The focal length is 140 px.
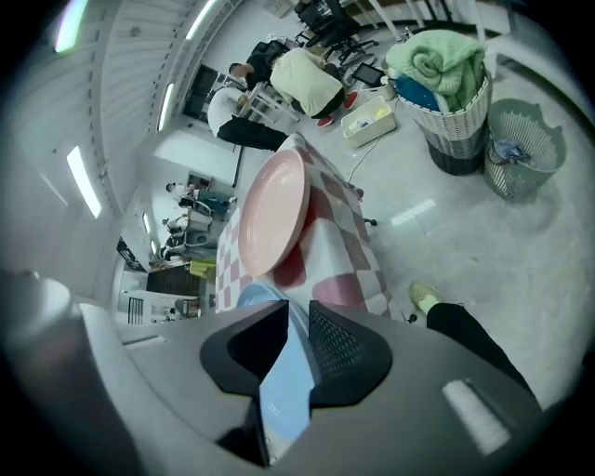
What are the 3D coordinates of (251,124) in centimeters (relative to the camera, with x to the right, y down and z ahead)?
(-53.5, -126.1, 132.8)

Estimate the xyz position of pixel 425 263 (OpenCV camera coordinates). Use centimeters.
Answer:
(58.5, 13.6, 51.1)

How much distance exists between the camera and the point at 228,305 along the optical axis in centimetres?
42.3

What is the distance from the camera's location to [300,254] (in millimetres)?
208

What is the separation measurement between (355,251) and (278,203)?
0.180m

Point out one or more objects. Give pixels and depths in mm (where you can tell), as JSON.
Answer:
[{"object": "blue plate", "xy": [282, 383]}, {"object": "pink plate", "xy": [272, 212], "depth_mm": 303}]

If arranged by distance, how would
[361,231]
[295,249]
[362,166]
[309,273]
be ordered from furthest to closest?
[362,166], [361,231], [295,249], [309,273]

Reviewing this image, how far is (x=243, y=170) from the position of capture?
3.486m

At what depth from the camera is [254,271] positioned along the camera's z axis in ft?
0.864

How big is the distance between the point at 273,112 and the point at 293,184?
3.988 m

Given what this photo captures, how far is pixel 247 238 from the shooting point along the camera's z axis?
0.350 meters

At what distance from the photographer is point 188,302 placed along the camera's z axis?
3.572 metres

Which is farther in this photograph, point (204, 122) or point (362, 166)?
point (204, 122)

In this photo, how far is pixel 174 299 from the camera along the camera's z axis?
135.15 inches

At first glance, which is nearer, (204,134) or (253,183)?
(253,183)

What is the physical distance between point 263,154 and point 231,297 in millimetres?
2770

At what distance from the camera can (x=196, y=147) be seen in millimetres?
3118

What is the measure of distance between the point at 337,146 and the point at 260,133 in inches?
37.41
